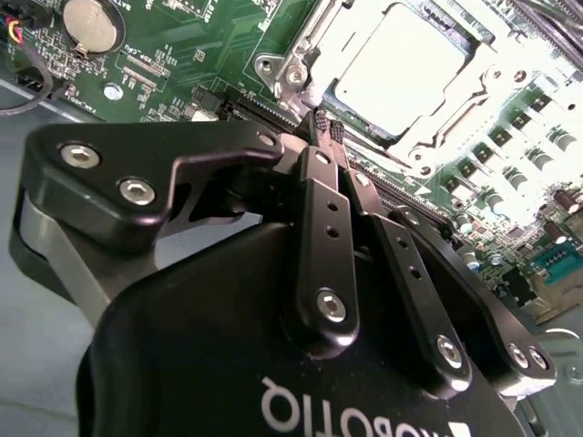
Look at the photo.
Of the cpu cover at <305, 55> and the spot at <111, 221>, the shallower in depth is the spot at <111, 221>.
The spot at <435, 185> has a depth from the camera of 18.9 cm.
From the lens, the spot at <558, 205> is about 19.6 cm away.
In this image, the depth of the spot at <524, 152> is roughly 17.6 cm.
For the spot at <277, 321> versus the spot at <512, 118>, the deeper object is the spot at <512, 118>.
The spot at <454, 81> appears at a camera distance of 15.0 cm.
